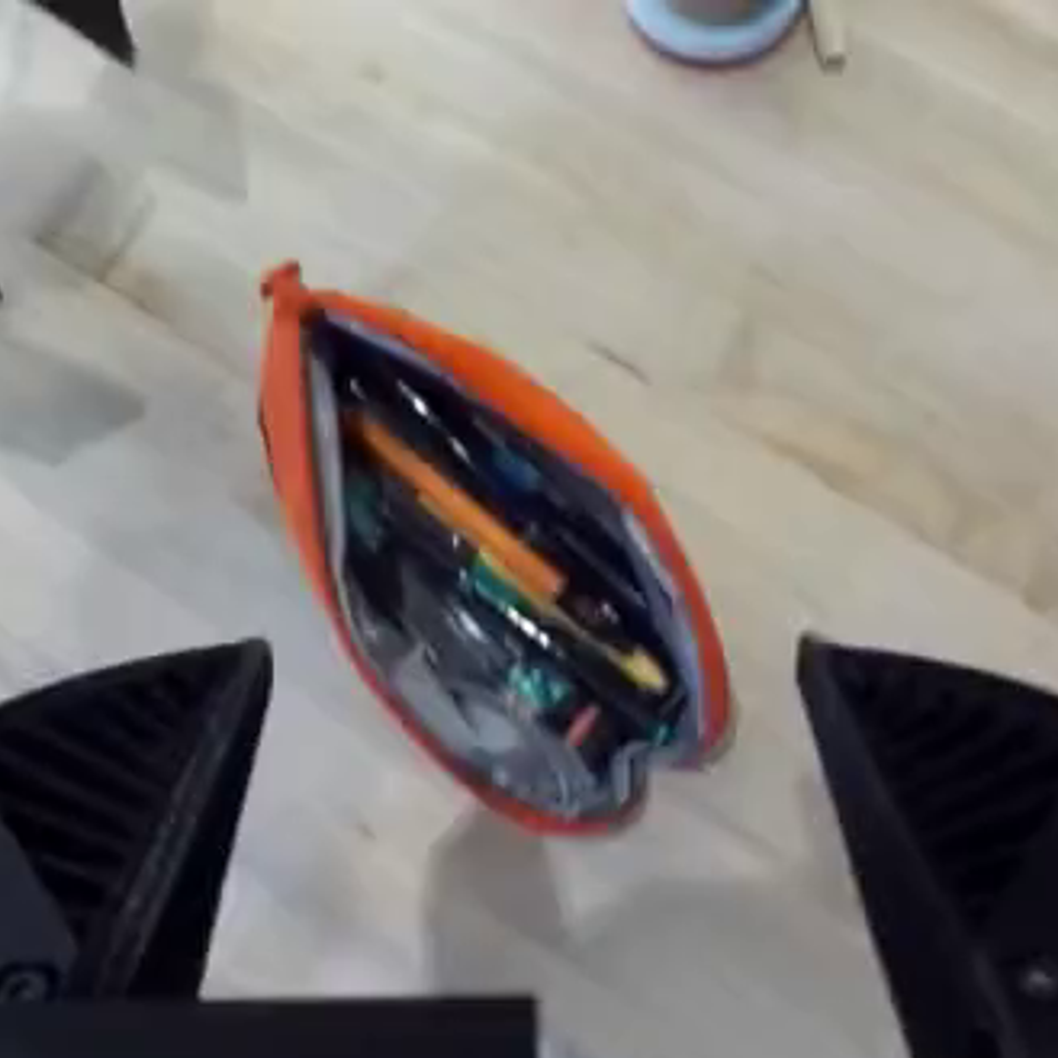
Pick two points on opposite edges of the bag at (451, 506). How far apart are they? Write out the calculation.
Real size: about 22.6 cm
Edge pixels: (279, 268), (650, 781)
Size in pixels = sqrt((650 - 279)^2 + (781 - 268)^2) = 633 px
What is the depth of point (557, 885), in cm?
43.9
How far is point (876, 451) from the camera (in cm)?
46.9
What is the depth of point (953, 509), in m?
0.462
